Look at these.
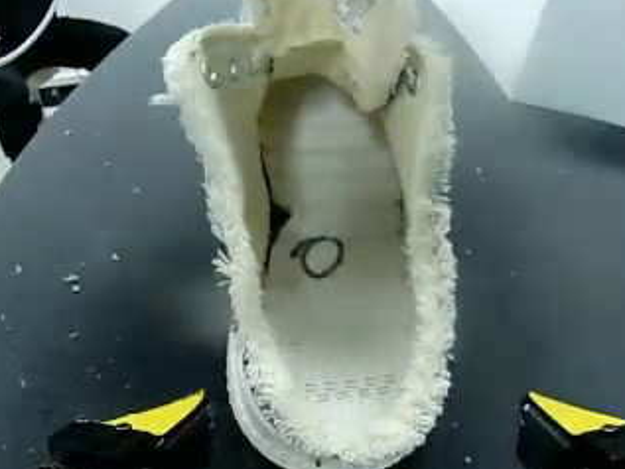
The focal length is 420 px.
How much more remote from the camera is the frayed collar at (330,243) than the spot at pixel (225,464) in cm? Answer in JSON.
{"result_cm": 5.6}
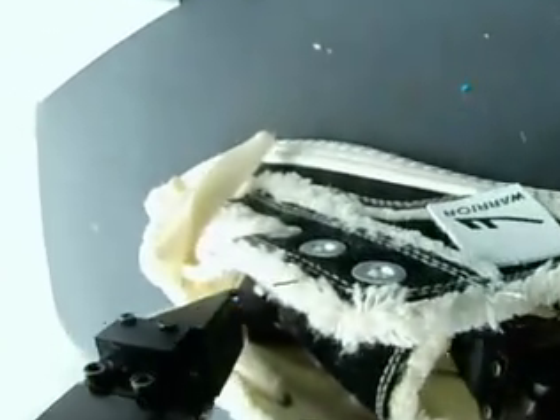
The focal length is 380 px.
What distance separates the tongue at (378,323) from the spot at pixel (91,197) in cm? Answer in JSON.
{"result_cm": 36.7}
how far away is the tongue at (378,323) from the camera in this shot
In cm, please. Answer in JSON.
{"result_cm": 5.9}
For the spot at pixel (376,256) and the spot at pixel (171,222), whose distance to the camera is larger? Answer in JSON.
{"result": "spot at pixel (171,222)"}
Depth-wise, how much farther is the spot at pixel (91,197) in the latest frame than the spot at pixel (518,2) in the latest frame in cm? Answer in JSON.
{"result_cm": 24.6}
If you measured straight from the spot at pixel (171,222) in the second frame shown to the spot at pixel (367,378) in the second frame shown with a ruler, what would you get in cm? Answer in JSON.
{"result_cm": 8.1}
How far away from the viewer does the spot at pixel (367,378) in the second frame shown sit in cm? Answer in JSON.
{"result_cm": 9.1}
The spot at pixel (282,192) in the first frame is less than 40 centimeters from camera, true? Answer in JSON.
{"result": true}
